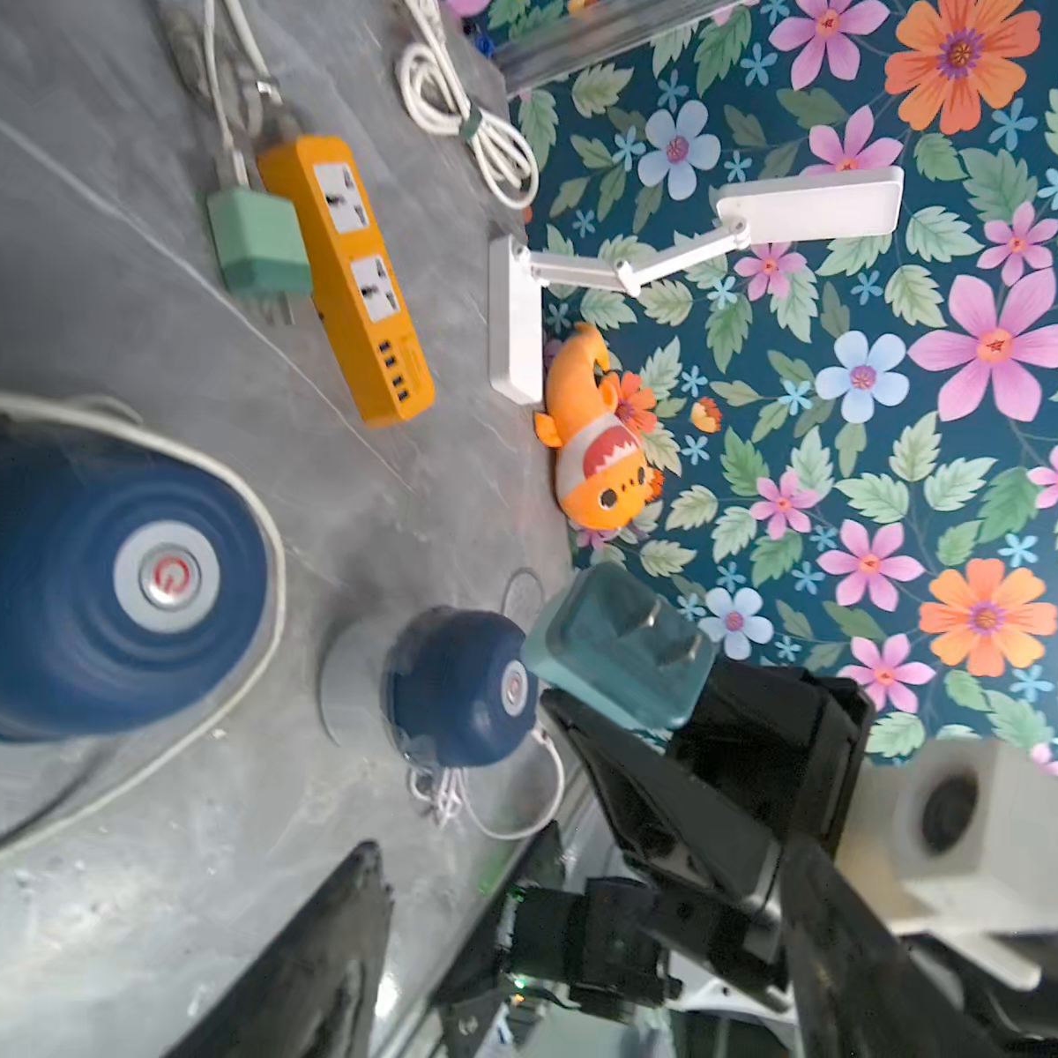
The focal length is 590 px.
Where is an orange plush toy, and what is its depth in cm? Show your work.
Location: (603, 487)
Edge pixels: (559, 351), (618, 528)
Apparent size = √((618 - 559)² + (528 - 351)²) = 187 px
Real size ≈ 19.8 cm
Distance from the camera = focal length · real size / apparent size = 590 · 19.8 / 187 = 62.5 cm
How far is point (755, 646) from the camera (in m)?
0.743
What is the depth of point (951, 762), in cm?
13.7
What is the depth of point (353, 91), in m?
0.424
